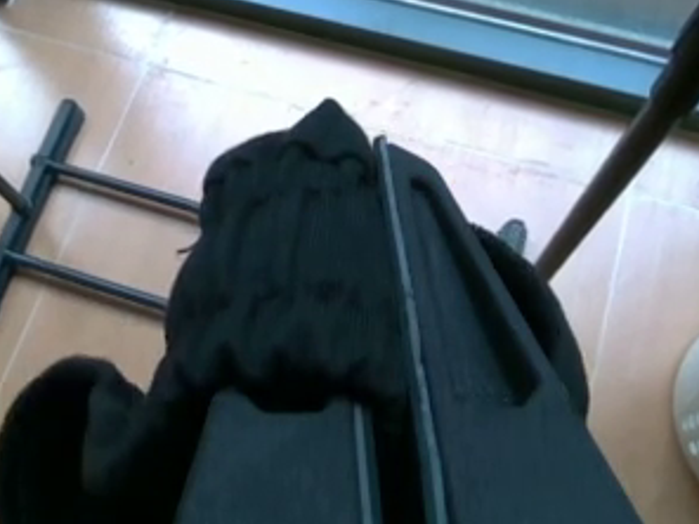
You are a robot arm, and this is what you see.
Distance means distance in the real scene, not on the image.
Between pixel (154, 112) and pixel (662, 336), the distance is thirty-four inches.
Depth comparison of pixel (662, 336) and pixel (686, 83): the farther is pixel (662, 336).
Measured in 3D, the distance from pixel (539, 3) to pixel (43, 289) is thirty-five inches.
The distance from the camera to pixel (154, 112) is fifty inches.
